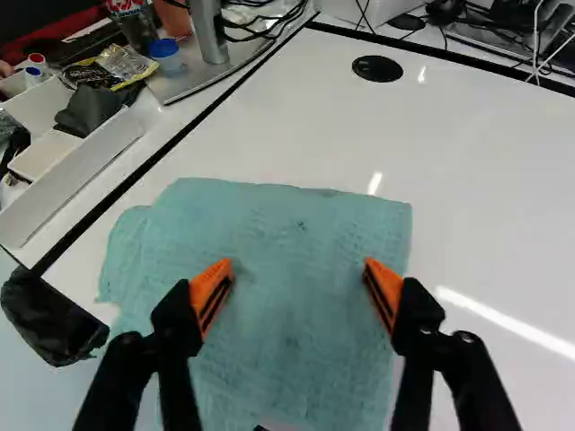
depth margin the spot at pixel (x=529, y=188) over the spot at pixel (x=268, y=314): 9.2 cm
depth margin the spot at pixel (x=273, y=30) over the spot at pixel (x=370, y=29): 8.5 cm
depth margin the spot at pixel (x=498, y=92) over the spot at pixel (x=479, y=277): 14.8 cm
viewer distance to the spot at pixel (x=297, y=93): 31.0 cm
